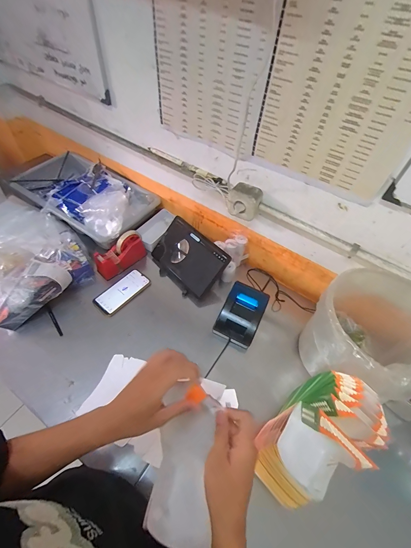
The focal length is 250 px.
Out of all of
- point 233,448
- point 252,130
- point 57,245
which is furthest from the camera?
point 57,245

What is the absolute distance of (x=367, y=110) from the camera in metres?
0.448

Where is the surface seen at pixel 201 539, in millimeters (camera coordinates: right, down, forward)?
(-5, 382, 366)

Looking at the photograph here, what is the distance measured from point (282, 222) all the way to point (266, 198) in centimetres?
7.9

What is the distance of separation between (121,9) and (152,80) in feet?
0.644

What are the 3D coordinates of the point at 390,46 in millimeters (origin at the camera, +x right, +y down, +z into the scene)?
(279, -343, 383)

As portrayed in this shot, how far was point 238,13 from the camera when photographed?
456 mm

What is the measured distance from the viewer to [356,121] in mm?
466

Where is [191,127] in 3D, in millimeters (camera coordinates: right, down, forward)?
(-38, -383, 668)

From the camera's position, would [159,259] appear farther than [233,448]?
Yes

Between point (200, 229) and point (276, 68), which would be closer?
point (276, 68)

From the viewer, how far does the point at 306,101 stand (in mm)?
485

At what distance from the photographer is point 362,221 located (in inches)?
22.85

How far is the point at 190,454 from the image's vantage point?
42.1cm

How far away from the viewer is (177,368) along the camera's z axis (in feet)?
1.188

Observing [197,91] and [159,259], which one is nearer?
[197,91]

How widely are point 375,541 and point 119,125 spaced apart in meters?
1.664

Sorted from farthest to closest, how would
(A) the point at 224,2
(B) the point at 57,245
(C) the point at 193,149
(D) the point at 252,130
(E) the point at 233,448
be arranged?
(B) the point at 57,245
(C) the point at 193,149
(D) the point at 252,130
(A) the point at 224,2
(E) the point at 233,448

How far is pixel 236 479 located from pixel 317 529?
1.033m

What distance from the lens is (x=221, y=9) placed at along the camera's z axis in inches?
18.21

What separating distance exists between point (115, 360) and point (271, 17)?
2.573 feet

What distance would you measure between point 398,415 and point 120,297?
818 mm

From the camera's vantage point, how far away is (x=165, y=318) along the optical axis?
0.796 m
